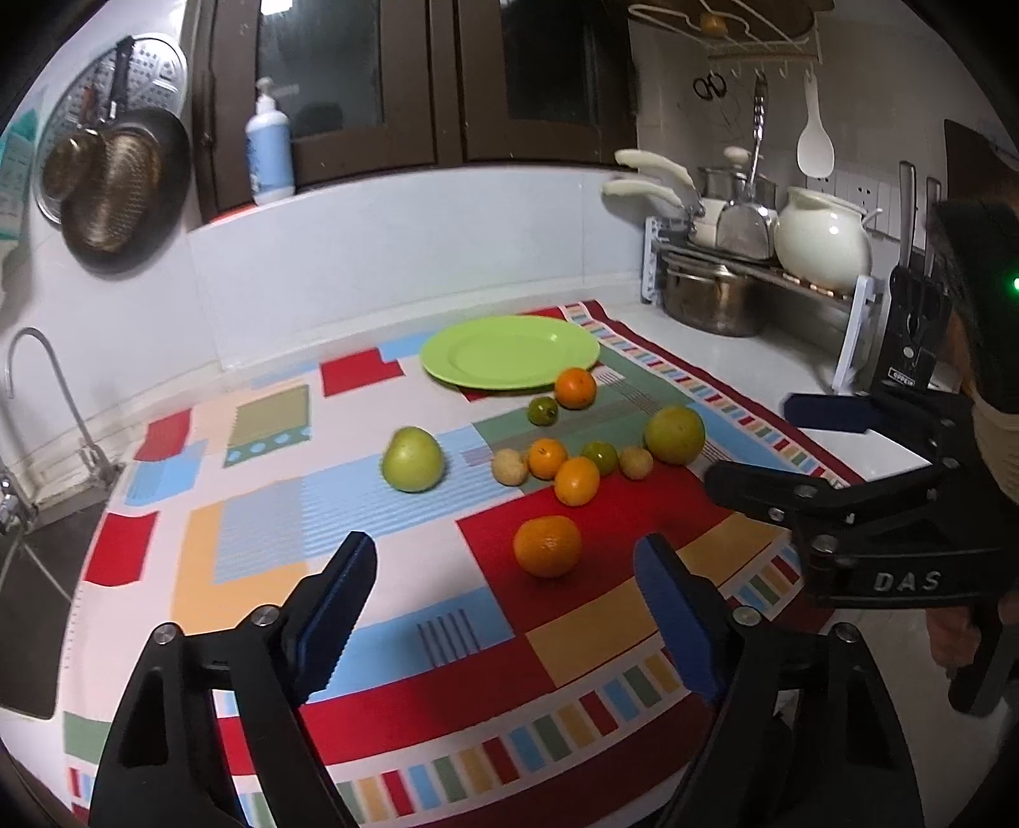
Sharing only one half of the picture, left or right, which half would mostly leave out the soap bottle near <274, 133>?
right
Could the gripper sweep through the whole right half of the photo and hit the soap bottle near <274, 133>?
no
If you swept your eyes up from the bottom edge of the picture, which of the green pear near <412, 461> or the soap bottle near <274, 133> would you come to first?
the green pear
